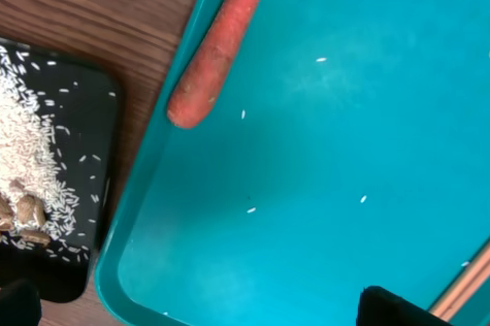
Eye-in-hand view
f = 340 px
[request] In which lateral direction, left or right, does the teal tray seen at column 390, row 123 sit relative to the gripper?
[reply] right
[request] find the forward offset of the teal tray from the fingertips along the tool axis
[reply] 15.7 centimeters
[request] How far would my fingertips travel in a straight line to get to the orange carrot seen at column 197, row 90?
[reply] 15.0 centimeters
[request] how far is the teal tray off the gripper line vertically in the hand cam
[reply] up by 0.5 centimeters
